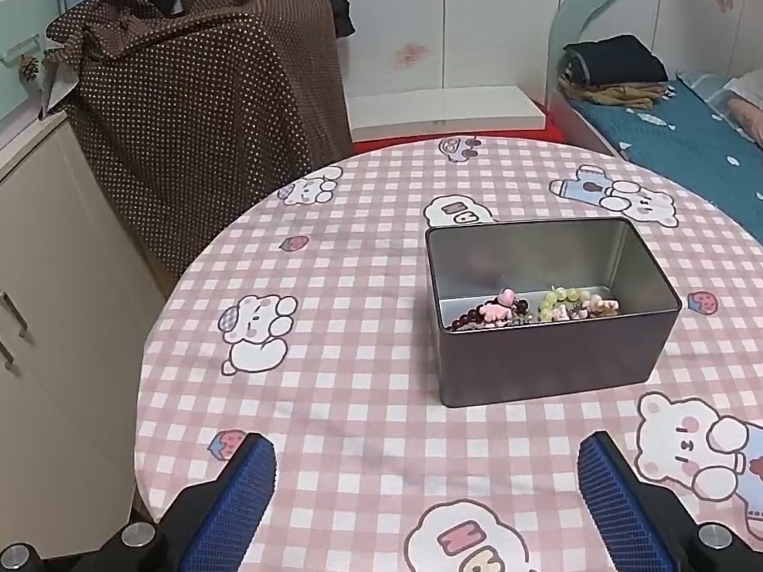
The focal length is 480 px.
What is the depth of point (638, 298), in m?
0.306
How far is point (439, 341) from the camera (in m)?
0.251
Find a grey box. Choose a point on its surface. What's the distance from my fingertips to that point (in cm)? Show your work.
Where the fingertips would meet: pixel (431, 439), depth: about 13.1 cm
Grey box: pixel (597, 255), depth: about 32.9 cm
Forward = object depth - fingertip depth = 32.9 - 13.1 = 19.8 cm
Right of the fingertips: about 12.0 cm
Down from the fingertips: about -7.7 cm
Total distance = sqrt(forward^2 + right^2 + down^2) = sqrt(19.8^2 + 12.0^2 + (-7.7)^2) = 24.4 cm
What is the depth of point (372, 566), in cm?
22.1
